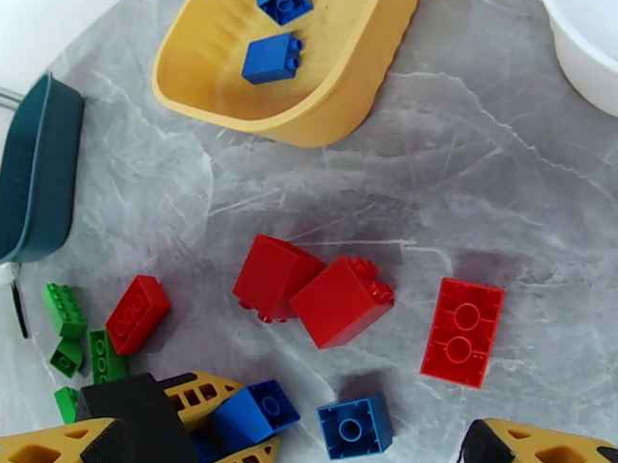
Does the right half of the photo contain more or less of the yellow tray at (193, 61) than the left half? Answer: Less
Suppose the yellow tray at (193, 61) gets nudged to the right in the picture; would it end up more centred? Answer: Yes
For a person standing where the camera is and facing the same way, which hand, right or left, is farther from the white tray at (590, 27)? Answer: Left
